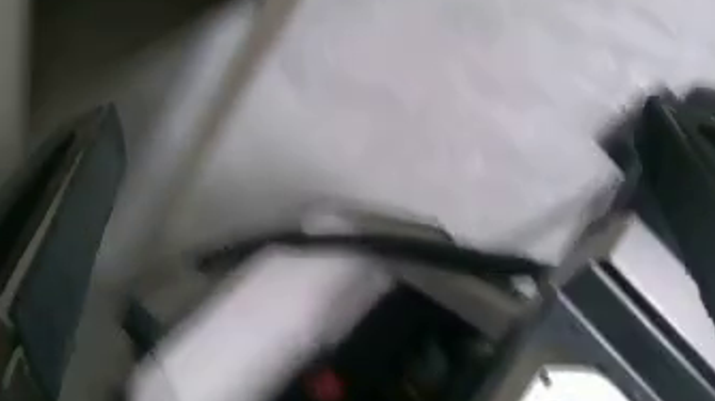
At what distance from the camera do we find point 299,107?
944 mm

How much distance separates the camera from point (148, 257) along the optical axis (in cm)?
78.6

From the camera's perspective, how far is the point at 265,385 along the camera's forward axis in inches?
22.72

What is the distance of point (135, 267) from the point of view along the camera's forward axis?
0.775 meters

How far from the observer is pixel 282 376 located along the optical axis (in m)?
0.588

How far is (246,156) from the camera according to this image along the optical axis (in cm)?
88.4

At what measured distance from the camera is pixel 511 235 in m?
1.105

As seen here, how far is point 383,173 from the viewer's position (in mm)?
991
